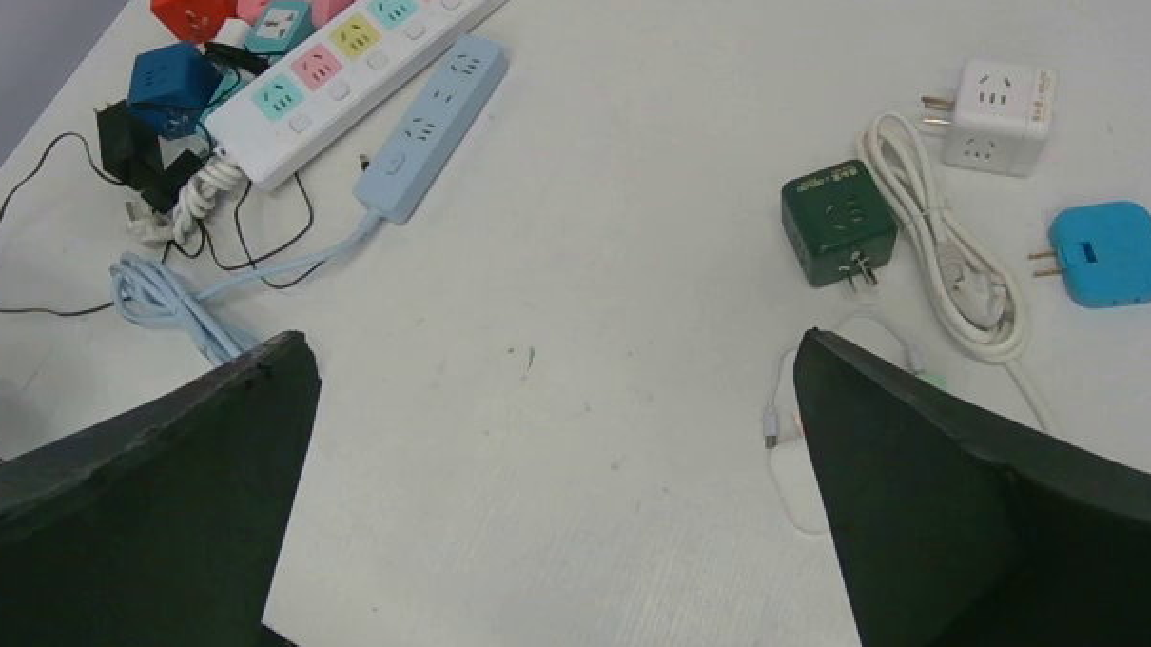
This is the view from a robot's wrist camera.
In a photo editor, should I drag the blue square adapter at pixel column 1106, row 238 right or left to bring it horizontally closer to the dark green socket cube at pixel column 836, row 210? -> Left
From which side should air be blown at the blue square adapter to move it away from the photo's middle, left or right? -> Left
